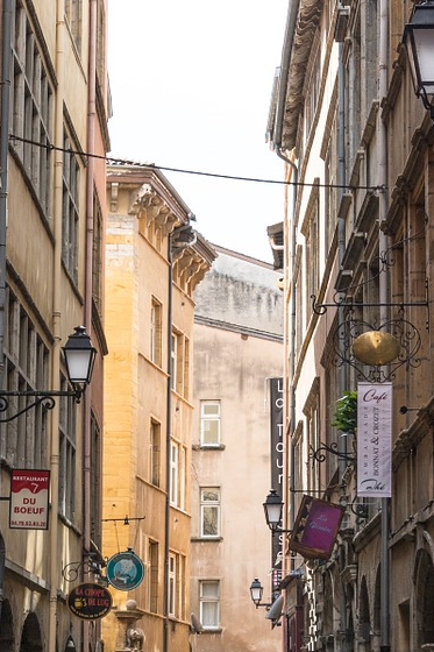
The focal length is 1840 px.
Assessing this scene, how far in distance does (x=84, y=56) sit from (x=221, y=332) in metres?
36.6

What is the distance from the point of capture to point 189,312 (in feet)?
189

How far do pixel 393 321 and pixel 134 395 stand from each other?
95.0 feet

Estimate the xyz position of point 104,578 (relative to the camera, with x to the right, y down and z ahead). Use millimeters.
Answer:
(-1999, 4461, 32448)

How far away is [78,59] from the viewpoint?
31.2m

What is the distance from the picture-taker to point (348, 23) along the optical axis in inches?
1142

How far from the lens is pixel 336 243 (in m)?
31.1

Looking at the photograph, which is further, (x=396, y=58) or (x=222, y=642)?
(x=222, y=642)

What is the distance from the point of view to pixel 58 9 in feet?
92.2

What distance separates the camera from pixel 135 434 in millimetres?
48179

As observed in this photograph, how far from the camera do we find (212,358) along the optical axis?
68.0 metres

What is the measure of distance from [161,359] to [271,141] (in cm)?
751

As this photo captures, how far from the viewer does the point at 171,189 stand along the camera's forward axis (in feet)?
167

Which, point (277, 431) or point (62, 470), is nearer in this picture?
point (62, 470)

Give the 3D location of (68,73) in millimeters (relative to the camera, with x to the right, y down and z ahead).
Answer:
(-2355, -3979, 29277)

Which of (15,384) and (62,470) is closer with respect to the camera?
(15,384)

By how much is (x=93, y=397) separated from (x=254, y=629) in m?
30.8

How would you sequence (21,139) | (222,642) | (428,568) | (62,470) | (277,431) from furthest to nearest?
(222,642), (277,431), (62,470), (21,139), (428,568)

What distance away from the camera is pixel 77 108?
30.8 m

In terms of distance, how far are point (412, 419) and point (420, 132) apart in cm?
347

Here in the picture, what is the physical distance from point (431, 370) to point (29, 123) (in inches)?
321

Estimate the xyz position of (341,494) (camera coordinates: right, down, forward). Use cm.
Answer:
(203, 274, 2986)

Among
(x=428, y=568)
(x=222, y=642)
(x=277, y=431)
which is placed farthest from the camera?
(x=222, y=642)
